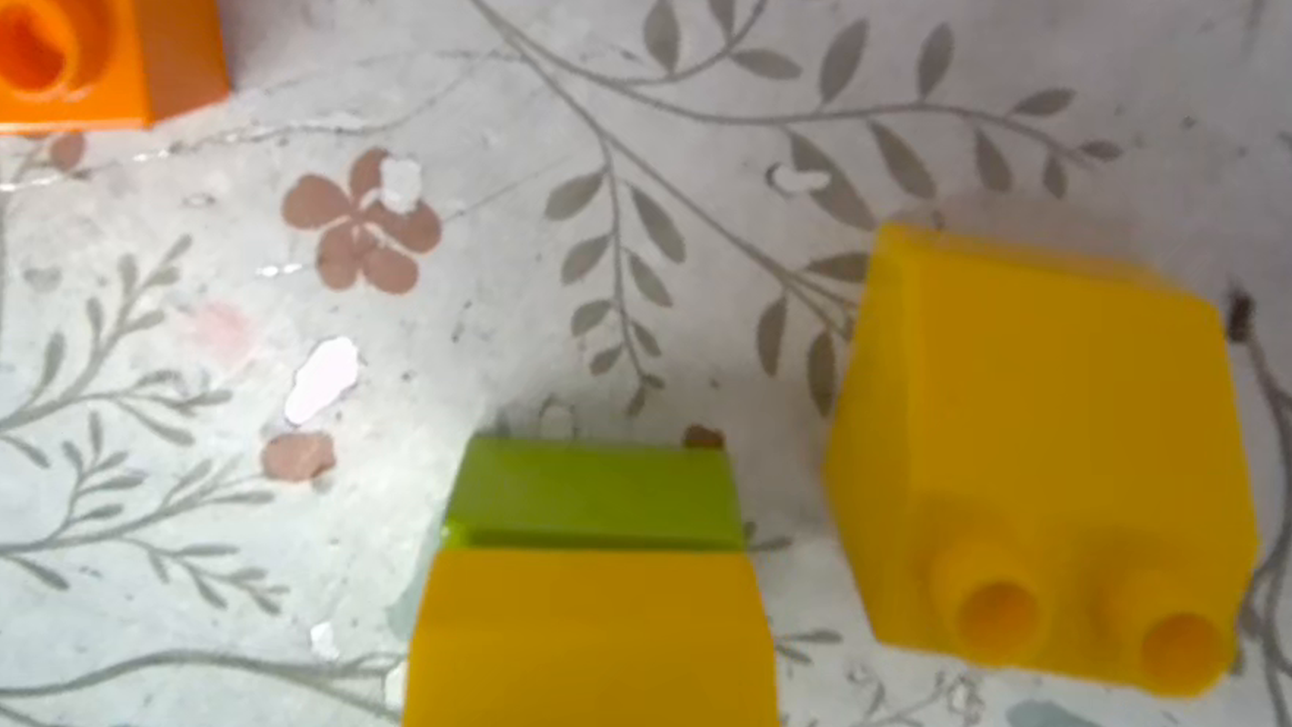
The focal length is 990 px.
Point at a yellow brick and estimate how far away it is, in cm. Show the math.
Pixel: (1031, 468)
Opposite edges: (1012, 664), (1084, 260)
Span in the image = sqrt((1084 - 1012)^2 + (664 - 260)^2) = 410 px
Physical span: about 3.8 cm
Distance from the camera = focal length * physical span / span in the image = 990 * 3.8 / 410 = 9.2 cm
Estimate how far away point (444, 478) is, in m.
0.12
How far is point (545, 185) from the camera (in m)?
0.11
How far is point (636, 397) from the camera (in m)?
0.12
